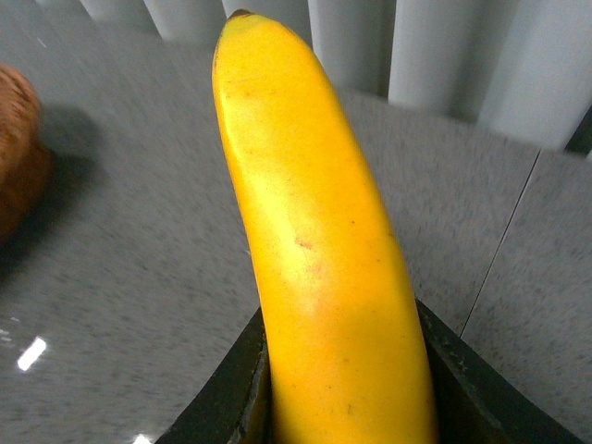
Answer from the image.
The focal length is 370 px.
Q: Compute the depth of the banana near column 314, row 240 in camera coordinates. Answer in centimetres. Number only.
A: 7.4
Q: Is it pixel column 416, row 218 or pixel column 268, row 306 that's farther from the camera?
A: pixel column 416, row 218
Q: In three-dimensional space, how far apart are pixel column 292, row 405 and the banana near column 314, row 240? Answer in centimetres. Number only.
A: 3.1
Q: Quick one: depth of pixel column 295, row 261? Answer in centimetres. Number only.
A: 7.3
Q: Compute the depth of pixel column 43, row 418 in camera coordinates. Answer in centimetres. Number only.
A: 23.7
